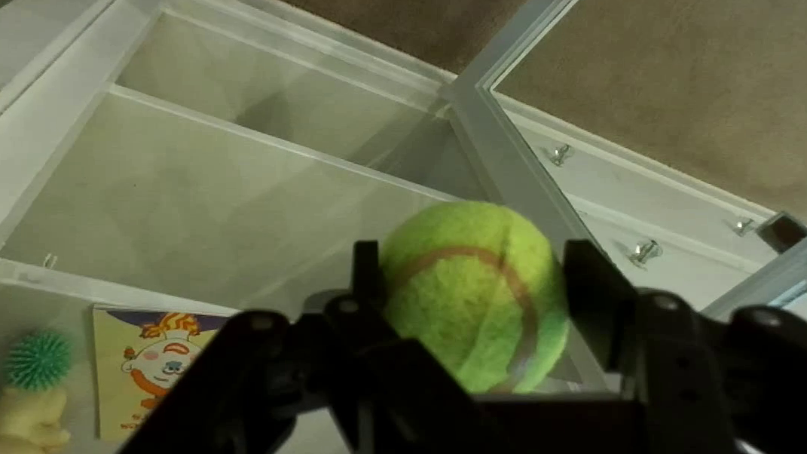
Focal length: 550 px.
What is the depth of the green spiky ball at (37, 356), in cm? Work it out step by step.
Real span: about 3.7 cm
Edge pixels: (37, 332), (37, 391)
Apparent span = 391 - 332 = 59 px
Depth = focal length * real span / apparent span = 550 * 3.7 / 59 = 34.5 cm
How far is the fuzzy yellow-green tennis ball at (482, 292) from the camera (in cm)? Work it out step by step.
Real span: about 5.7 cm
Edge pixels: (401, 225), (559, 356)
Apparent span = sqrt((559 - 401)^2 + (356 - 225)^2) = 205 px
Depth = focal length * real span / apparent span = 550 * 5.7 / 205 = 15.3 cm
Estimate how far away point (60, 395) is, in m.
0.385
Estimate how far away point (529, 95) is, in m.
1.057
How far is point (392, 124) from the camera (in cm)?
93.8
